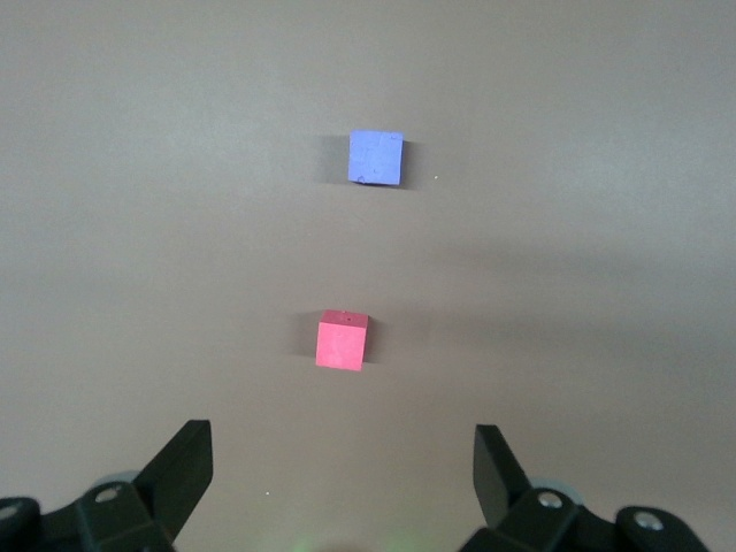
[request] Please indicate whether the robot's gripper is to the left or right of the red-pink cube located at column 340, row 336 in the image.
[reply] right
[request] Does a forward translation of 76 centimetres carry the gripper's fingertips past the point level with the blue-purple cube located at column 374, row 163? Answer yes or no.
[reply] yes
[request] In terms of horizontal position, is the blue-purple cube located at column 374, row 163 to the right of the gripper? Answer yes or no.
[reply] yes
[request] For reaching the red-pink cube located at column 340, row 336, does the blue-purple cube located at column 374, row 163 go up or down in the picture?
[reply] down
